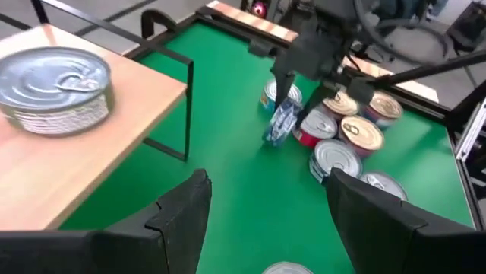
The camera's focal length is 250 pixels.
1. Say how the jaws should travel, in their own frame, to arrive at the silver-lidded tin near (56, 92). (Unit: metres) Format: JSON Count right and down and forward as positive.
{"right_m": -0.164, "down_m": -0.024, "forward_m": 0.101}
2. hmm, the red-labelled tin near (317, 129)... left of my hand or right? Format: JSON
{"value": "right"}
3. how far is the blue-labelled tin near (284, 119) off the gripper centerline, left or right in metres? Format: JSON Positive means right.
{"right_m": 0.050}
4. What distance along the pointing axis separates the jaws from the red-labelled tin near (317, 129) in metres? Format: JSON
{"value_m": 0.345}
